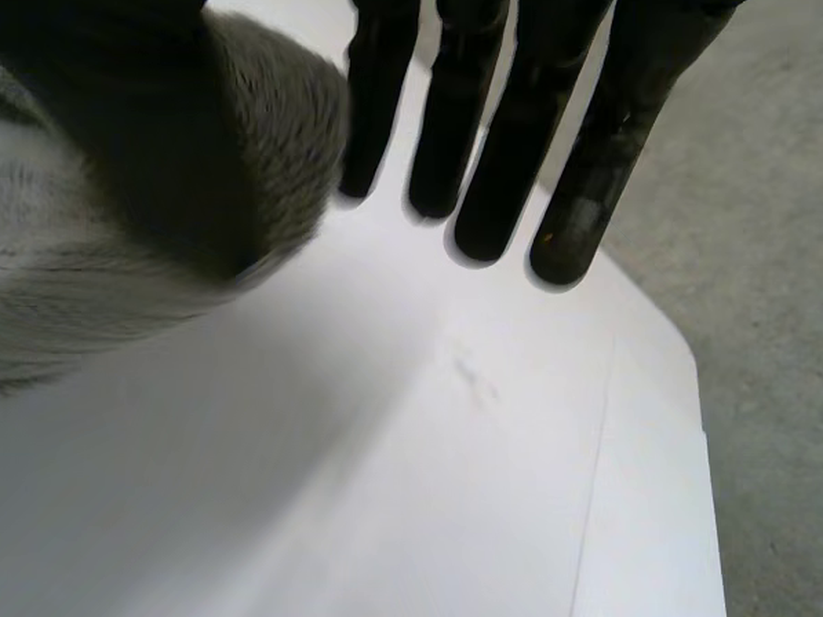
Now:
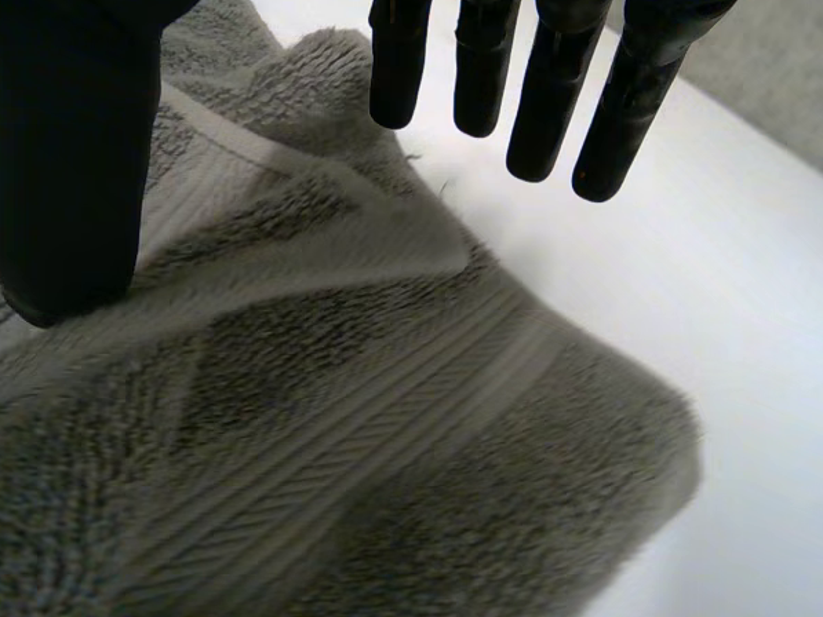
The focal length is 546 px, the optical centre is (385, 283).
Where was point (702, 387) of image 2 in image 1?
[375, 279]
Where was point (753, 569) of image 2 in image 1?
[367, 365]
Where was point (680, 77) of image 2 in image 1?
hidden
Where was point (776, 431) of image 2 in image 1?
[418, 311]
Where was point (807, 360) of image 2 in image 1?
[462, 283]
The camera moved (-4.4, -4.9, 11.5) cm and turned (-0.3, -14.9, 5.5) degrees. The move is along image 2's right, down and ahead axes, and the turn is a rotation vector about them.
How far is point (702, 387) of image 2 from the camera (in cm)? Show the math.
In image 1: (375, 279)
Lens distortion: small
Corrected for the turn = (375, 279) rotated by (0.3, 14.9, -5.5) degrees = (519, 270)
Shift in x = 519 - 702 = -183 px
Pixels from centre = 519 - 385 = 134 px
Depth = (focal length × move right - pixels from centre × move ahead) / shift = (546 × (-4.4) - 134 × 11.5) / (-183) = (-2402.4 - 1541) / (-183) = -3943.4 / (-183) = 21.5 cm
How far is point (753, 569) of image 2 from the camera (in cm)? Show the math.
In image 1: (367, 365)
Lens distortion: small
Corrected for the turn = (367, 365) rotated by (0.3, 14.9, -5.5) degrees = (519, 359)
Shift in x = 519 - 753 = -234 px
Pixels from centre = 519 - 385 = 134 px
Depth = (focal length × move right - pixels from centre × move ahead) / shift = (546 × (-4.4) - 134 × 11.5) / (-234) = (-2402.4 - 1541) / (-234) = -3943.4 / (-234) = 16.9 cm
